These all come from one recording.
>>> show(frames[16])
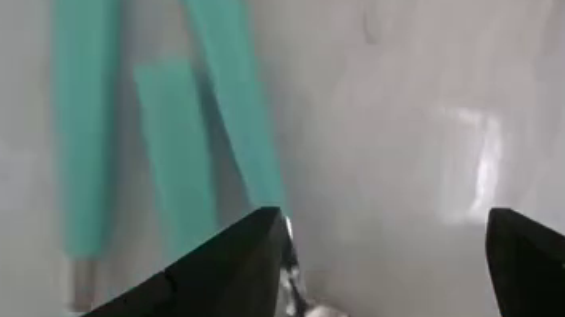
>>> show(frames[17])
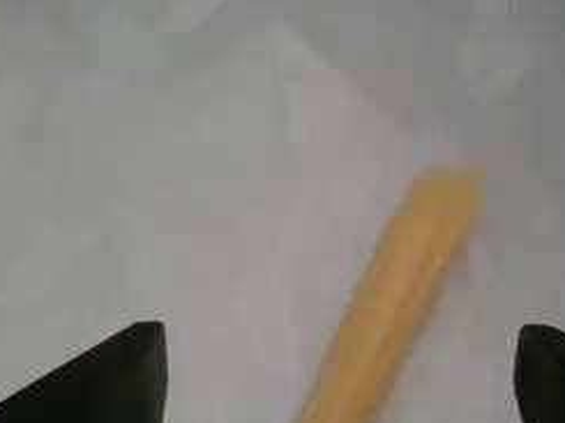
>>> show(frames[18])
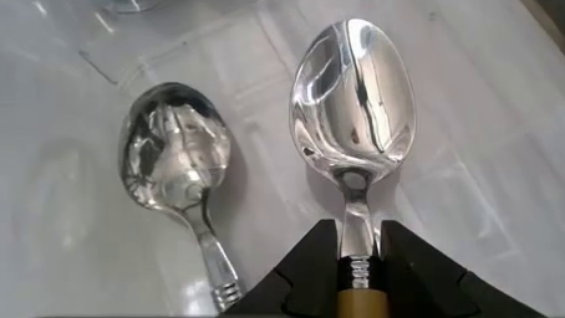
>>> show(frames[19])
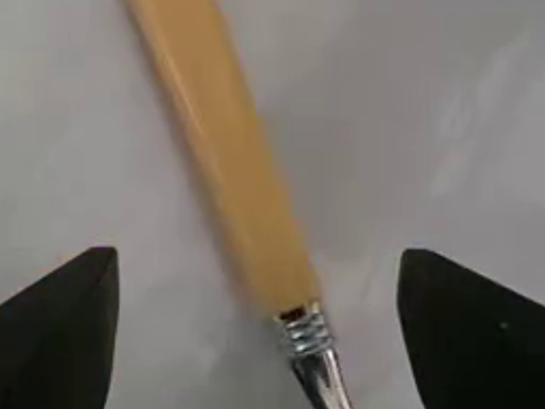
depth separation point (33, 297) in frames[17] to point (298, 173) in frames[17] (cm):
3.1
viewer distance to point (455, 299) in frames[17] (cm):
19.8
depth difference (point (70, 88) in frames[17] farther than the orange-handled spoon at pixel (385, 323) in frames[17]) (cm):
7.1
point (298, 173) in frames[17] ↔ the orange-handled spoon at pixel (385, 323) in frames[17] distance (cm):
6.5
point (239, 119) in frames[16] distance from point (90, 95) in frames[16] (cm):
5.2
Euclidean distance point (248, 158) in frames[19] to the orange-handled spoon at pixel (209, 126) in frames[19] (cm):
1.0
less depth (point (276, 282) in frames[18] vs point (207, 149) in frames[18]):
point (276, 282) in frames[18]
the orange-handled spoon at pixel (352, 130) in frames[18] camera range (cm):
13.1
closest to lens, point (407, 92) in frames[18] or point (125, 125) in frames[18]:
point (407, 92) in frames[18]
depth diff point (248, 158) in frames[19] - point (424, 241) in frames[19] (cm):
-2.8
